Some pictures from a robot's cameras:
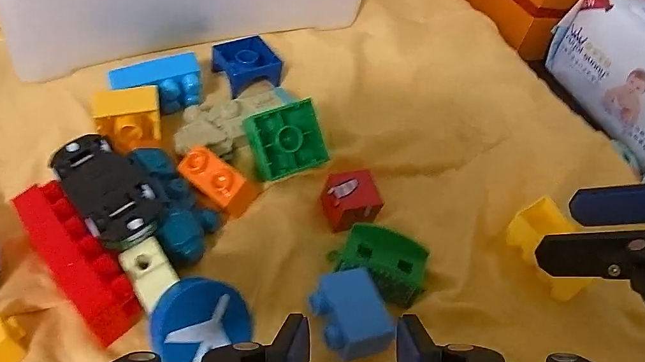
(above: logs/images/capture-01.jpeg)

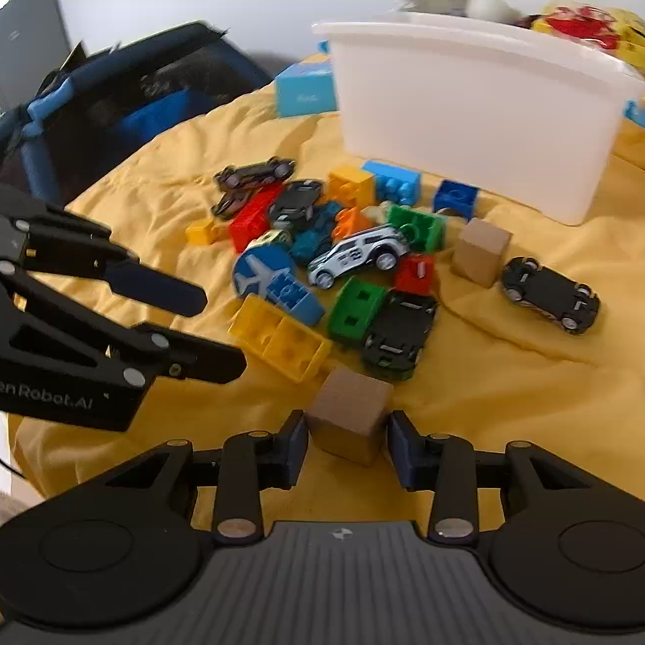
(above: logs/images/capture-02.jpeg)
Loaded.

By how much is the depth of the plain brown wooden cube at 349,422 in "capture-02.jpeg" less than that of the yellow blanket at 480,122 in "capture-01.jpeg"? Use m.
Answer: 0.141
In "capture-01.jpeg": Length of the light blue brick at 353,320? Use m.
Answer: 0.033
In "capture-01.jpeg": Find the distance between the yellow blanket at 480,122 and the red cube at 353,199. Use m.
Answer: 0.114
